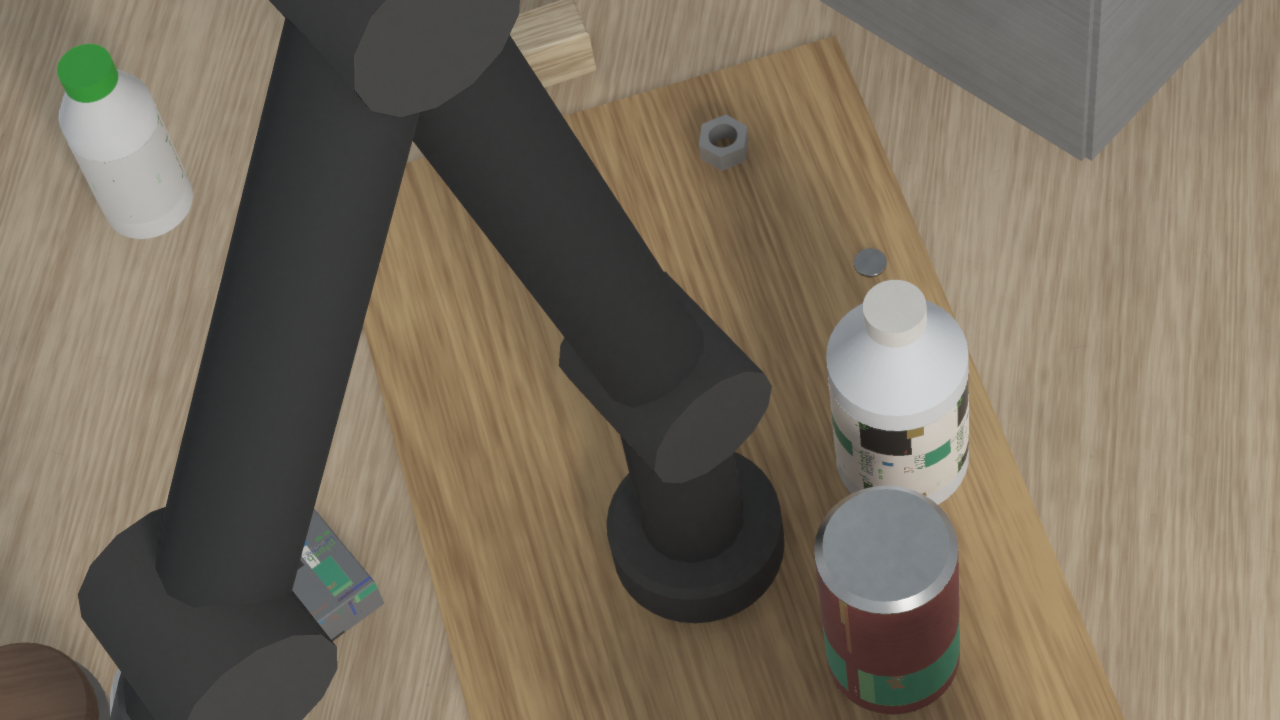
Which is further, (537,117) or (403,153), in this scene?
(537,117)

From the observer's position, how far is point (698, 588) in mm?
1286

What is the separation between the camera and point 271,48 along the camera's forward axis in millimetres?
1546

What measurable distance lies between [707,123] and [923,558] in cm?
36.7

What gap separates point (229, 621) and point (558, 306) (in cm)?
21.0

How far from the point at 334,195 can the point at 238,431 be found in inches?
3.70

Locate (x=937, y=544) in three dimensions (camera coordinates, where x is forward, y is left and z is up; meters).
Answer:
(1.187, -0.136, -0.084)

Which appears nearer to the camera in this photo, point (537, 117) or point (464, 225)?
point (537, 117)

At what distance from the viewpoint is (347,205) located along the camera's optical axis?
88.0 cm

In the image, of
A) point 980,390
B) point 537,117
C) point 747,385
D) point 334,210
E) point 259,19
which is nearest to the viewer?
point 334,210

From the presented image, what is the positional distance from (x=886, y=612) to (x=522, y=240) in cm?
28.3

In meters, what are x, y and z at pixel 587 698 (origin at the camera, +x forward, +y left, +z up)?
(1.300, 0.026, -0.170)

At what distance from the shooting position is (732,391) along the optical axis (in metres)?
1.161

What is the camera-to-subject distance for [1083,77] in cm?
137.6

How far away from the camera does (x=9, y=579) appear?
1.376m

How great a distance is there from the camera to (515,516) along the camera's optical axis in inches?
53.50

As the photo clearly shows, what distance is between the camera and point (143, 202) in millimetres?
1454
